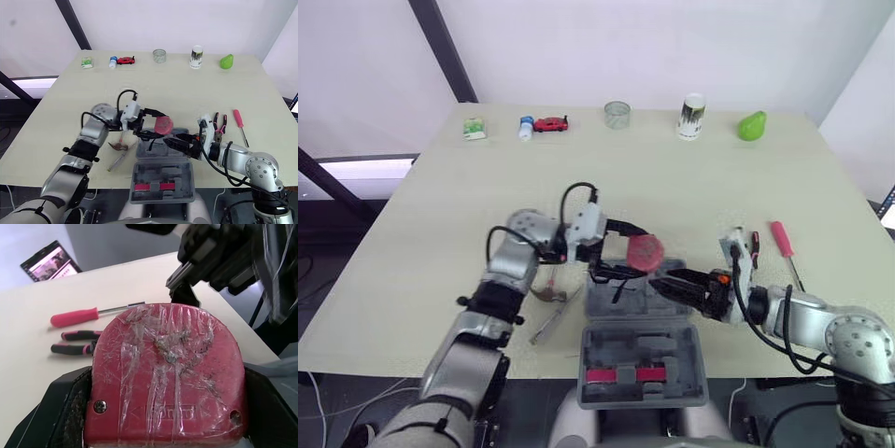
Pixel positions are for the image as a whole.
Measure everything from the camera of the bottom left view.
Estimate, in the real 3D scene, the distance from the spot at (78, 400) to the tape measure at (167, 374).
Options: 1.2 cm | 1.9 cm | 3.2 cm | 0.7 cm
3.2 cm

the depth at the spot at (219, 387)?
Options: 8.5 cm | 4.3 cm | 16.7 cm
8.5 cm

How far off is the spot at (219, 387) from the spot at (184, 431)?
Options: 2.0 cm | 3.7 cm
2.0 cm

